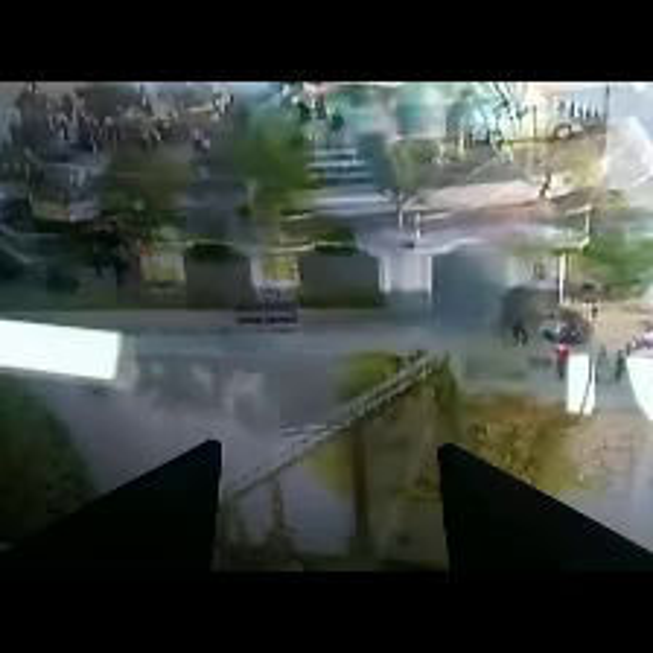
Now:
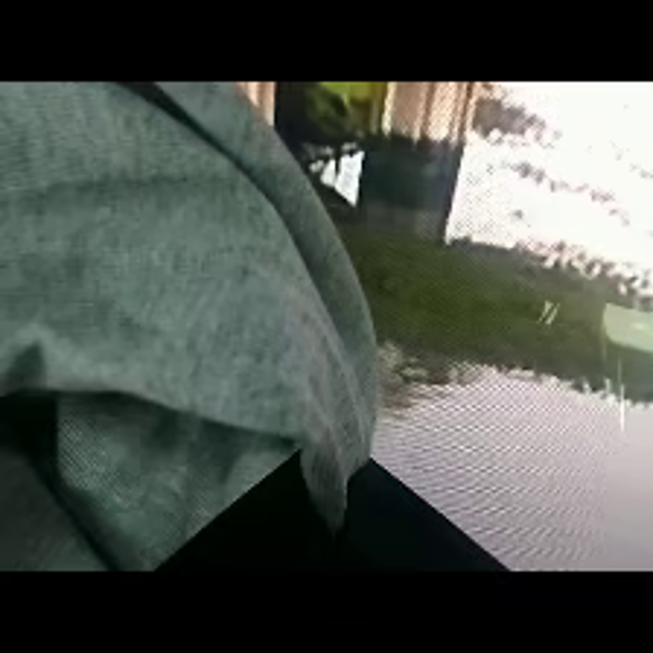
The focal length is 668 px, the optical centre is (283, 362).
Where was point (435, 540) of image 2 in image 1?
on the gripper
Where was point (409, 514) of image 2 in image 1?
on the gripper
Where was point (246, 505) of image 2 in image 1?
on the gripper
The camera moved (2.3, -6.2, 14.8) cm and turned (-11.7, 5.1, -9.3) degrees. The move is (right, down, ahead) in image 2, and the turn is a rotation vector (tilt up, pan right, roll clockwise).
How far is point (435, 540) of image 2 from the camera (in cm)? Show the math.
Same point in image 1: it moves with the camera, so can't triangulate
Depth by eye ≈ 11.0 cm
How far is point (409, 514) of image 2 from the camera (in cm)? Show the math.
Same point in image 1: it moves with the camera, so can't triangulate
Depth by eye ≈ 12.1 cm
